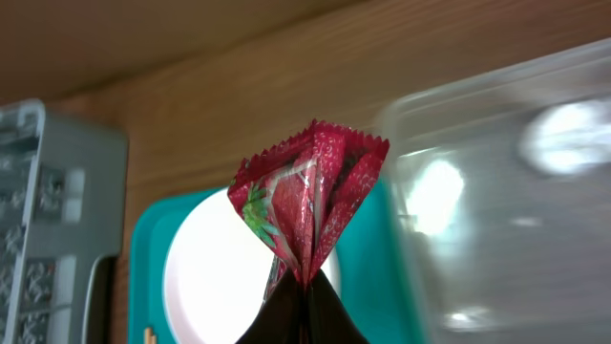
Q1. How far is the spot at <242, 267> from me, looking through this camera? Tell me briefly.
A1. I'd estimate 310 mm.

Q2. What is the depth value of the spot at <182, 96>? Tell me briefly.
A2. I'd estimate 393 mm.

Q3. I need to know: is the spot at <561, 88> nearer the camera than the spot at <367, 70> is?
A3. Yes.

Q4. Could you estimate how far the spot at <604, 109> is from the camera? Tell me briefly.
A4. Looks like 244 mm.

